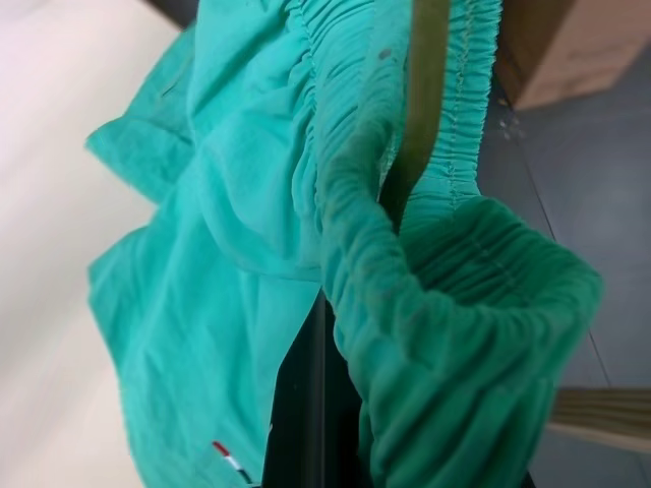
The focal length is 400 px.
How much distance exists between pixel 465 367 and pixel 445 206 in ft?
0.133

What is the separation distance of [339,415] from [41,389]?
0.273 metres

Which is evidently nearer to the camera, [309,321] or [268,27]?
[309,321]

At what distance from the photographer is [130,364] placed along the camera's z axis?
209 mm

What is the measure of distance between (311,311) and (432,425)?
0.028 m

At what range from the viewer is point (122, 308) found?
21.6cm

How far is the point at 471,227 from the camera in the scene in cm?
8.8

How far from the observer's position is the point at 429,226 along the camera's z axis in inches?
3.63

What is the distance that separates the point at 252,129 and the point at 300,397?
90 mm

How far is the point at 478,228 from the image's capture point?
0.086m

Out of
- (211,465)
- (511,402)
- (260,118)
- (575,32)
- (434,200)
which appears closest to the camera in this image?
(511,402)

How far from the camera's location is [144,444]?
0.211 m

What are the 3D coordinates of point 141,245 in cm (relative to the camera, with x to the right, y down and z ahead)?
(-9.6, 0.1, 21.6)

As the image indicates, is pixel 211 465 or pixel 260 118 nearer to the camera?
pixel 260 118

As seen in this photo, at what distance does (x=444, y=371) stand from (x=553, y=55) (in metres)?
1.106

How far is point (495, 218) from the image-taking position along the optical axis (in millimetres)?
85

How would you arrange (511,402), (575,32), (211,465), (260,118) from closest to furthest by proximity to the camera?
(511,402) → (260,118) → (211,465) → (575,32)

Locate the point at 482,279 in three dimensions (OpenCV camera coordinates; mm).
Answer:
(32, 7, 79)

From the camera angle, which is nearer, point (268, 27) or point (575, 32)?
point (268, 27)

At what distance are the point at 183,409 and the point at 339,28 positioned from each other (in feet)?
0.616

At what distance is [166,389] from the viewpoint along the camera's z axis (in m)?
0.202

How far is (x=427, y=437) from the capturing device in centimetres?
6.3

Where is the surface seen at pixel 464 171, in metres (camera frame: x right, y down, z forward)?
(0.036, -0.018, 0.101)
